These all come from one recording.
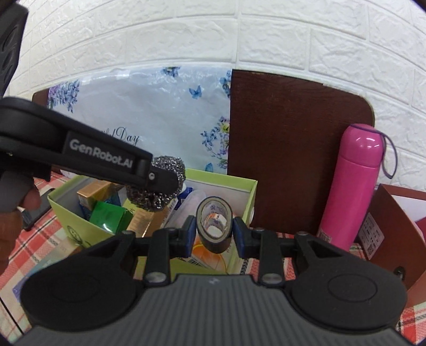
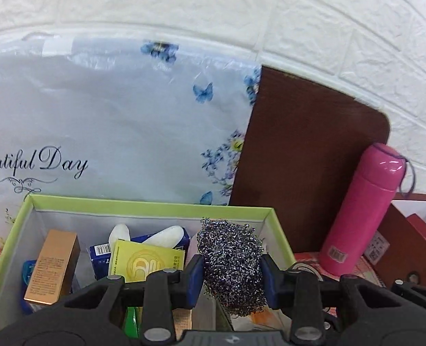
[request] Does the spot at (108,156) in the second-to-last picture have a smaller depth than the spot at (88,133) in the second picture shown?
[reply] Yep
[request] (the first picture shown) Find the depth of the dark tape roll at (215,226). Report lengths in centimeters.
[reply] ~13.2 centimetres
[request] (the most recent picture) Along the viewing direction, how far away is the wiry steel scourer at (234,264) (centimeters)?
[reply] ~13.2 centimetres
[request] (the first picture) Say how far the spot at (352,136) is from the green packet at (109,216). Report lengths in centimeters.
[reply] ~32.1 centimetres
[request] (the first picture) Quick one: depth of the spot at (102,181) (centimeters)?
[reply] ~27.6 centimetres
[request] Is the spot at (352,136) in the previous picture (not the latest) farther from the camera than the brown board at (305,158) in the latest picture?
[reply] Nope
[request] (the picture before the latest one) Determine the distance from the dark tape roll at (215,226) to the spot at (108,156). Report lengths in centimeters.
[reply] ~8.5 centimetres
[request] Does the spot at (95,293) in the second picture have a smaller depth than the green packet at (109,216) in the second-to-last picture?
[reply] Yep
